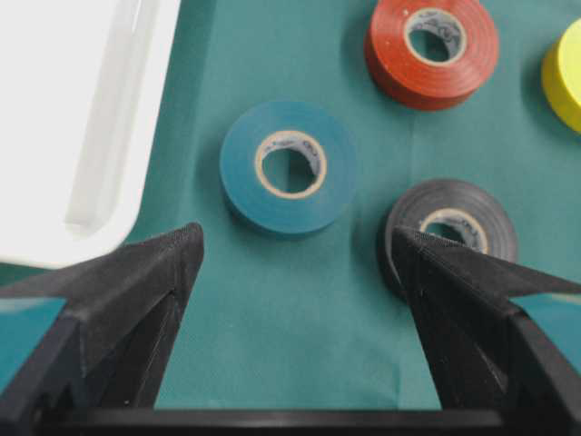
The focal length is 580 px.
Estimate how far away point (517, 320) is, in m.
0.093
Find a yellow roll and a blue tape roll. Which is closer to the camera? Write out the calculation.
Yellow roll: pixel (561, 64), depth ≈ 33.3 cm
Blue tape roll: pixel (273, 126), depth ≈ 29.9 cm
Compare the depths: 29.9 < 33.3
Closer: blue tape roll
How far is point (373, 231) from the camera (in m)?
0.308
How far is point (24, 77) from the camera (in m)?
0.304
